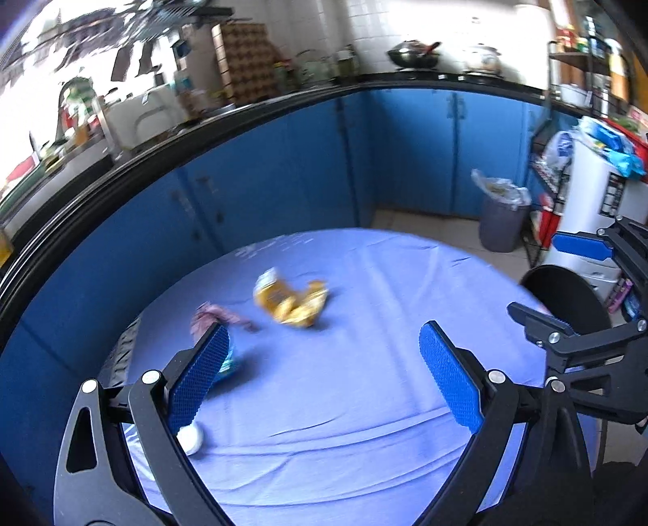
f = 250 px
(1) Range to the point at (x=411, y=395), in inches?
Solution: 7 inches from the camera.
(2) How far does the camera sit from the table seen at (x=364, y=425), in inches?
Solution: The depth is 6 inches.
